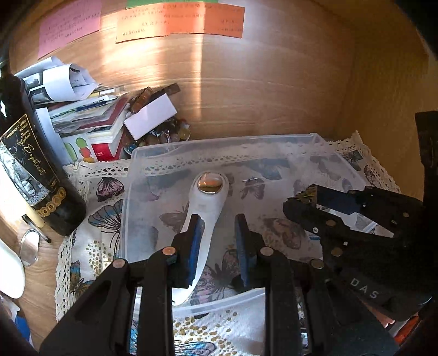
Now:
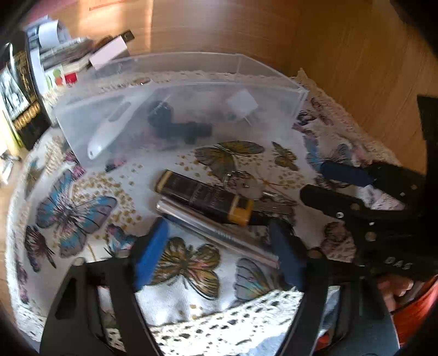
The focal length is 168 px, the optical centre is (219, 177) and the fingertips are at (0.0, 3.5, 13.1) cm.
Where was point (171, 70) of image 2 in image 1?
[232, 145]
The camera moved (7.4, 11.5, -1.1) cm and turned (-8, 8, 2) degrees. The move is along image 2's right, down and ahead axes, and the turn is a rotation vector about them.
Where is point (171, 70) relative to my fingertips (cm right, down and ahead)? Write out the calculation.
Same point in image 1: (232, 145)
Lens distortion: too large to triangulate
Estimated depth ≈ 23.8 cm
Right of the camera ≈ -8.1 cm
Down from the camera ≈ -18.2 cm
Offset = (right, down, depth) - fingertips = (-8.1, -18.2, 23.8) - (0.0, 3.5, 13.1) = (-8.1, -21.7, 10.7) cm
Between the fingers? no
